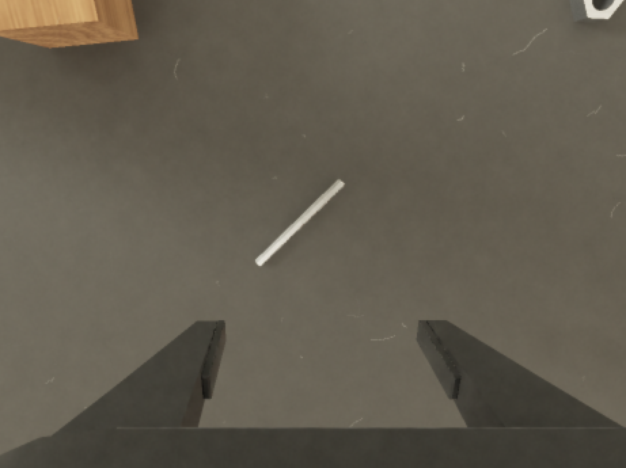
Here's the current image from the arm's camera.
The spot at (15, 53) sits thirteen centimetres from the camera.
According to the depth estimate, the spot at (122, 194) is fifteen centimetres from the camera.
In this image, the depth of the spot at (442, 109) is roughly fifteen centimetres.
